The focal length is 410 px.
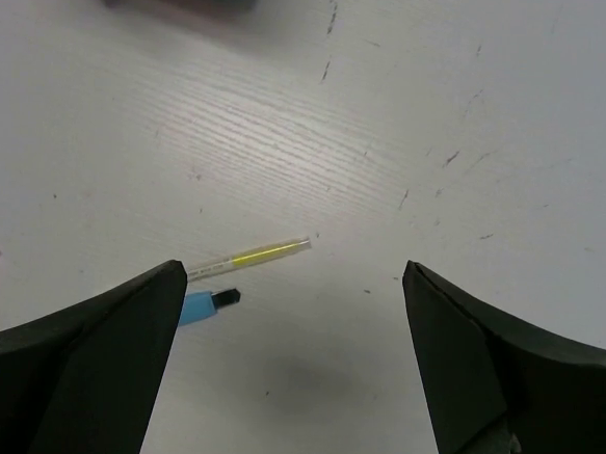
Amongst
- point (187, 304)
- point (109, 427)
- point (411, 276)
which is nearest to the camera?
point (109, 427)

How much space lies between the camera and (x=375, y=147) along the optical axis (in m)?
0.281

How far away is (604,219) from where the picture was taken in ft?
0.930

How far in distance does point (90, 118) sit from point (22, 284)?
0.122 m

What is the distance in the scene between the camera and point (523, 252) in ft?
0.927

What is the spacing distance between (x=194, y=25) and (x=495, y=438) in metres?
0.291

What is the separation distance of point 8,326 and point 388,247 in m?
0.265

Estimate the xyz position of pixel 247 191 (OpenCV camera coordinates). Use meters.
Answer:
(-0.038, -0.024, 0.280)

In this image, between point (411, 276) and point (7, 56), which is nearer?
point (411, 276)

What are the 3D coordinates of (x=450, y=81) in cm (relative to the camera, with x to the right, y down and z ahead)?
(10.3, -10.2, 28.1)

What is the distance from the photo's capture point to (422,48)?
0.920 ft

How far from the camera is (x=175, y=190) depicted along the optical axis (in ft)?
0.915

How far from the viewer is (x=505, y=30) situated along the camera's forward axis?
281 millimetres

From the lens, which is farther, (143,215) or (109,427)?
(143,215)

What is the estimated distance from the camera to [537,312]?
0.283 meters

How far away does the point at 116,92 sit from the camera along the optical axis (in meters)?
0.278

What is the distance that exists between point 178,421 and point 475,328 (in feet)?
0.839

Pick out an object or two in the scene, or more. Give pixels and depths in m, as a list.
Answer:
- light-blue marker [205, 304]: 0.275 m
- yellow pen [251, 256]: 0.279 m
